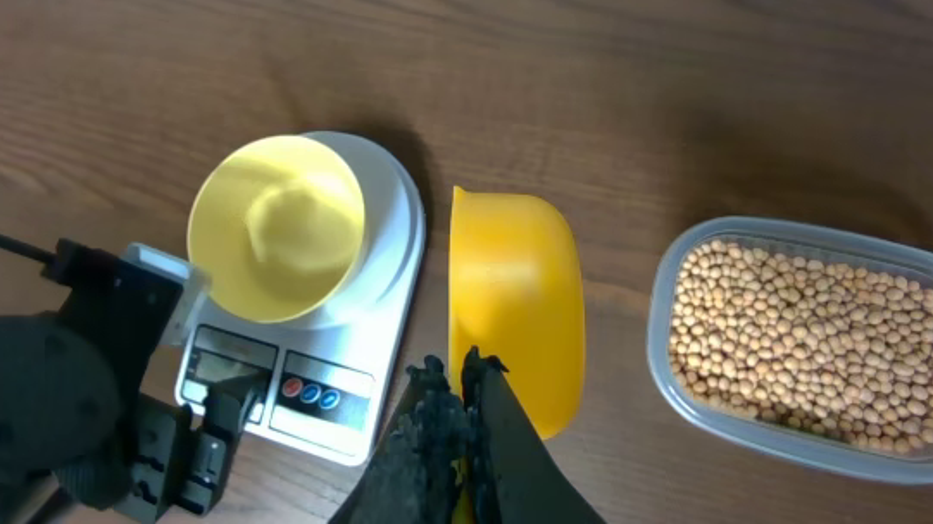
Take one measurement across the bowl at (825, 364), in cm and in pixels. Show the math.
Real span ≈ 12.1 cm
Endpoints: (804, 464), (853, 235)
Span in pixels = sqrt((853 - 804)^2 + (464 - 235)^2) = 234 px
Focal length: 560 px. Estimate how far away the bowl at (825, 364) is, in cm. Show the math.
Depth = focal length * real span / span in pixels = 560 * 12.1 / 234 = 29.0 cm
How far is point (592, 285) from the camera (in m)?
0.385
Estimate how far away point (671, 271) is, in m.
0.310
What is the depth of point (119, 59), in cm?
51.6
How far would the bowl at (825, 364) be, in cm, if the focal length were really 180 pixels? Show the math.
Depth = focal length * real span / span in pixels = 180 * 12.1 / 234 = 9.3 cm
